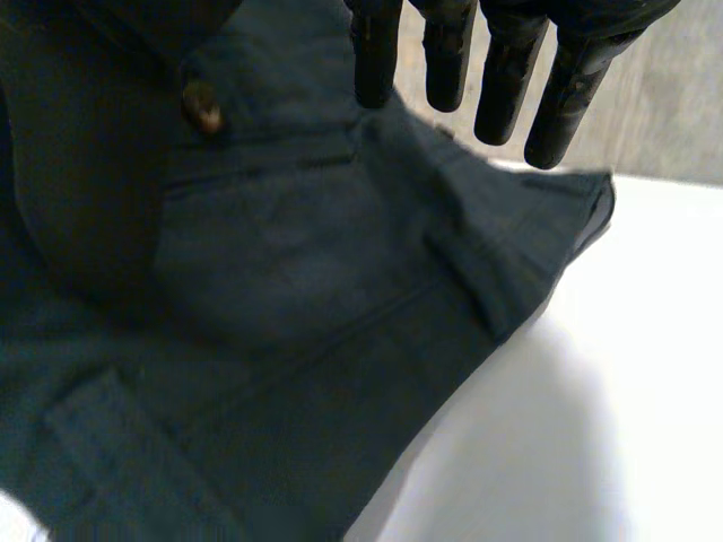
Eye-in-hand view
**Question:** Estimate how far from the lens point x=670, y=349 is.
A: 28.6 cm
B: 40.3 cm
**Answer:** A

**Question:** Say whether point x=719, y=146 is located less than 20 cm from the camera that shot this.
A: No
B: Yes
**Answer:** A

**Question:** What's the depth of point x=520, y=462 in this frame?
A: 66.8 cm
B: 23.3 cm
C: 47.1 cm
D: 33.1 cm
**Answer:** B

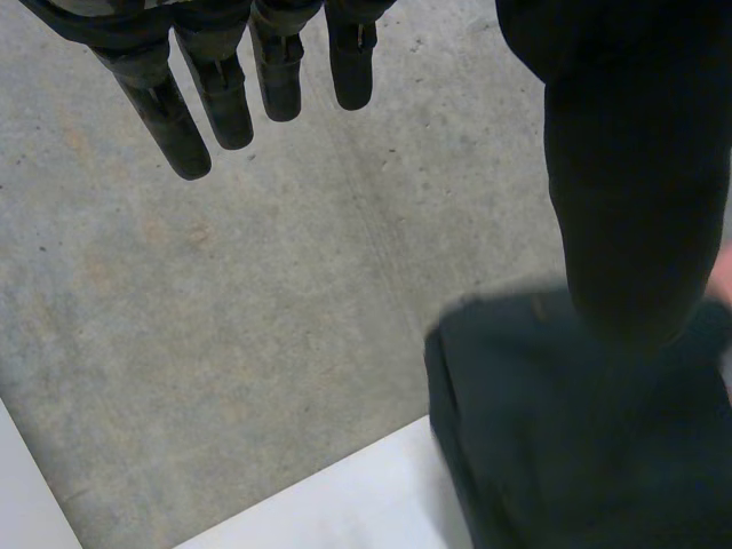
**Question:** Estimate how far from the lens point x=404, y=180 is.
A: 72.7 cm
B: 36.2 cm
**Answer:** A

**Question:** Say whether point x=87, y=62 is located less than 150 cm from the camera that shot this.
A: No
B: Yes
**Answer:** B

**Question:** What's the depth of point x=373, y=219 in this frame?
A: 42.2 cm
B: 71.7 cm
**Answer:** B

